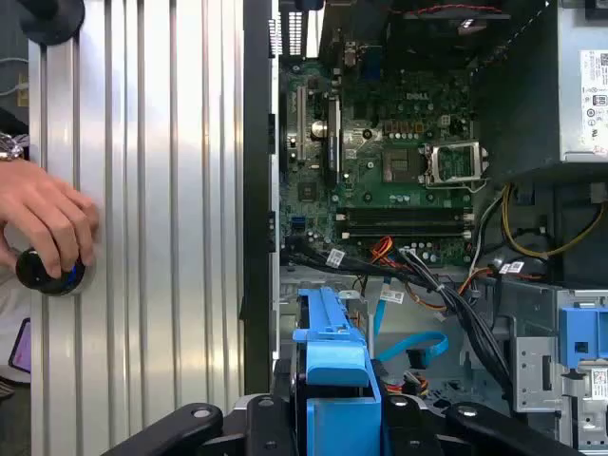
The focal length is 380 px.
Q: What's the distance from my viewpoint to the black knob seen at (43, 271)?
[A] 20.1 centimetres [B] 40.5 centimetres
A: B
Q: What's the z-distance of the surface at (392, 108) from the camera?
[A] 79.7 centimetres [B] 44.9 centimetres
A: B
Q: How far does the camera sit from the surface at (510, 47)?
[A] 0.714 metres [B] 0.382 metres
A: B
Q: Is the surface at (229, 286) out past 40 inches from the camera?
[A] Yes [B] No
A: B
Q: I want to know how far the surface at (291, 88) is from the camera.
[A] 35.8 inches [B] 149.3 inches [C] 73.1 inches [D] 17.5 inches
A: D
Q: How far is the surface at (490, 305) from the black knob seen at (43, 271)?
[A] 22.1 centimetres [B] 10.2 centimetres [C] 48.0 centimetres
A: C
